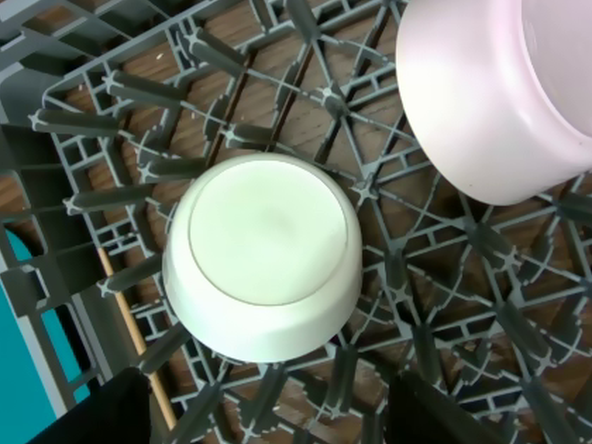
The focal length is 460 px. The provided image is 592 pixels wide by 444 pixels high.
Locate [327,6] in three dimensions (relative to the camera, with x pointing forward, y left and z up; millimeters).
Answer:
(291, -20, 136)

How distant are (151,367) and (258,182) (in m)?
0.131

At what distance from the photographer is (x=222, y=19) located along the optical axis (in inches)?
12.35

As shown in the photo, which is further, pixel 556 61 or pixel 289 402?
pixel 289 402

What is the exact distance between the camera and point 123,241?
0.338 meters

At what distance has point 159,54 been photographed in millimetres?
324

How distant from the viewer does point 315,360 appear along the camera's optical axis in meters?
0.325

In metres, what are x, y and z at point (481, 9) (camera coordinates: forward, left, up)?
(0.182, -0.071, 0.082)

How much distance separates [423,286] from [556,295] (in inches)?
3.05

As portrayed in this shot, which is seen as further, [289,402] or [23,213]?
[289,402]

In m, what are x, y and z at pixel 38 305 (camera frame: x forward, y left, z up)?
(0.275, 0.162, -0.052)

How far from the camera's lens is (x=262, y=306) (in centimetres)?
21.6

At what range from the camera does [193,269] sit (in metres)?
0.219

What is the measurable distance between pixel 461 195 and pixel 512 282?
2.48 inches

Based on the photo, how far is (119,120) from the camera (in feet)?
1.079

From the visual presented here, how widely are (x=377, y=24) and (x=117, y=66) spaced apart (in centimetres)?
18.7

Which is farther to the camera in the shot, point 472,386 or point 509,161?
point 472,386

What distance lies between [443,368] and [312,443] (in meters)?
0.108

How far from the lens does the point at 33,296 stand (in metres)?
0.273

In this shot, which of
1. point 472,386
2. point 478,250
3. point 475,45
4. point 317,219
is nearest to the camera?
point 475,45

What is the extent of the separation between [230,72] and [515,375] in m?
0.266

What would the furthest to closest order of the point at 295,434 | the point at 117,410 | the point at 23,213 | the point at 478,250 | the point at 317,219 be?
the point at 295,434 > the point at 23,213 > the point at 478,250 > the point at 317,219 > the point at 117,410

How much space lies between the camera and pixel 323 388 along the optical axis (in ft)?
1.068
